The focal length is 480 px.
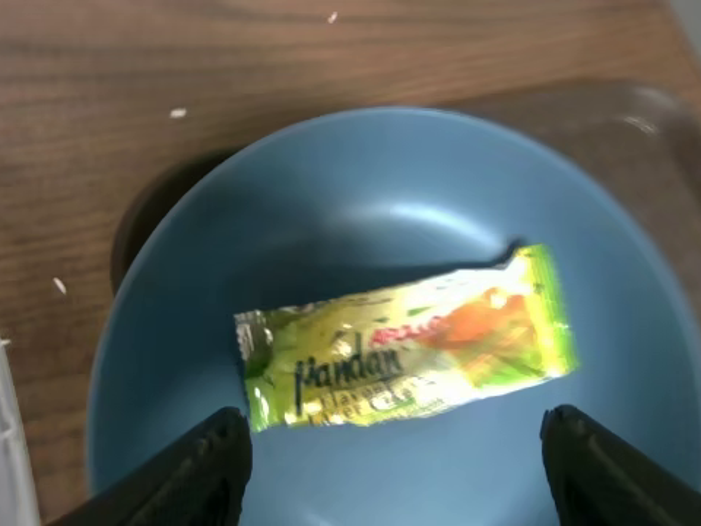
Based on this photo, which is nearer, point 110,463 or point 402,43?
point 110,463

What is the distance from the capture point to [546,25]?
10.81 inches

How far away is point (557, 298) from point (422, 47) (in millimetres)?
152

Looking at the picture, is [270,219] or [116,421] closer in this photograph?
[116,421]

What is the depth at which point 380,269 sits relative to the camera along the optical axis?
8.13 inches

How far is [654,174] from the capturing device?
250mm

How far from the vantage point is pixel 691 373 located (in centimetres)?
16.2

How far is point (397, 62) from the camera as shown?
24.9 cm

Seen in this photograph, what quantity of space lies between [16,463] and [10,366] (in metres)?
0.034

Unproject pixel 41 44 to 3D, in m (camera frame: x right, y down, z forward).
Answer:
(-0.137, -0.097, 0.223)

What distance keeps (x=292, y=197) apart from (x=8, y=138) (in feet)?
0.407

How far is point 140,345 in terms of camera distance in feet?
0.490

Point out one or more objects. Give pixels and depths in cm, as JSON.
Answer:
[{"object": "yellow-green crinkled snack wrapper", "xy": [405, 358], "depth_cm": 17.8}, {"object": "large dark blue bowl", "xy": [359, 190], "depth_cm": 19.8}]

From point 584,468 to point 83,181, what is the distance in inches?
8.26

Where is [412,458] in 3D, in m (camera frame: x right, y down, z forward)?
(0.025, 0.077, 0.185)

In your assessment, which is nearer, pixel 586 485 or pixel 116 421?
pixel 586 485

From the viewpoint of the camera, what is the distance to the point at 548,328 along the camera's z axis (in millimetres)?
189

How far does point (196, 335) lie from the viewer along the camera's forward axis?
17.0 cm
